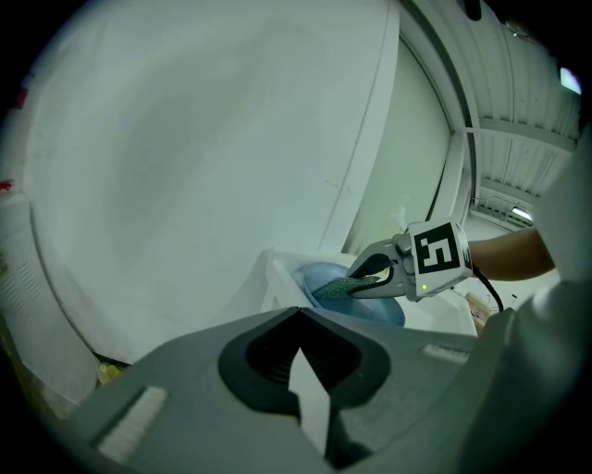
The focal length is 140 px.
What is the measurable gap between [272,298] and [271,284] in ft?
0.17

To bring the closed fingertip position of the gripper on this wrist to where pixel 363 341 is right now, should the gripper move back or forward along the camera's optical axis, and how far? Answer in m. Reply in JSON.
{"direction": "back", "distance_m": 0.054}

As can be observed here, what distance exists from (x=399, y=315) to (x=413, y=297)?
13.8 cm

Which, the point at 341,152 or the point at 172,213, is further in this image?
the point at 341,152

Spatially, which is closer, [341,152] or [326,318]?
[326,318]

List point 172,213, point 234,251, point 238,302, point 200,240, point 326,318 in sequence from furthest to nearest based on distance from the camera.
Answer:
point 238,302 → point 234,251 → point 200,240 → point 172,213 → point 326,318

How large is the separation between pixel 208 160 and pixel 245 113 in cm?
11.9

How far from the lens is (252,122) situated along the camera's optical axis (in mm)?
223

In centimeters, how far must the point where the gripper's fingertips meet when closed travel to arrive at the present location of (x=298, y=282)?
16.4

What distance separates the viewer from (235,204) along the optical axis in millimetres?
274

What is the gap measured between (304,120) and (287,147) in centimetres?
7.9

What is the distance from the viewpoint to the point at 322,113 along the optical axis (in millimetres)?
265

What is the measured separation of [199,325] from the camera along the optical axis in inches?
13.28

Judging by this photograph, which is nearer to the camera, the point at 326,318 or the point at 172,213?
the point at 326,318

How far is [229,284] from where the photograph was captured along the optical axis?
33.4 cm

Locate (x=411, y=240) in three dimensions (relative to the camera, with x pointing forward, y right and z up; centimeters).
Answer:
(15.7, 15.3, -0.3)

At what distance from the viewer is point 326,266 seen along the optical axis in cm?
37.0

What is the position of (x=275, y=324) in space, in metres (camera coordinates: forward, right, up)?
(0.078, -0.013, -0.054)

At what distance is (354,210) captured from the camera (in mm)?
410

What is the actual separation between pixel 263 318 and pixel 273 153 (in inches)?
11.65

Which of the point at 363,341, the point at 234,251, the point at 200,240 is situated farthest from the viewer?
the point at 234,251

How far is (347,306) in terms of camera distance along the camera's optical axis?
24.7cm

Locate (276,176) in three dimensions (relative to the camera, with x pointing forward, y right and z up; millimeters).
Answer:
(287, -45, 134)

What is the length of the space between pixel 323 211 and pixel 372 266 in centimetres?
19.1

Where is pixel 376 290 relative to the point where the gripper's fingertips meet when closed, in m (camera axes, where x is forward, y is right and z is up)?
(0.094, 0.122, -0.033)

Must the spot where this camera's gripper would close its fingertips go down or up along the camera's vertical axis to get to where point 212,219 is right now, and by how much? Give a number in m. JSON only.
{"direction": "up", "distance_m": 0.091}

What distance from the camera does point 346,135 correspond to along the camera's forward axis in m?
0.31
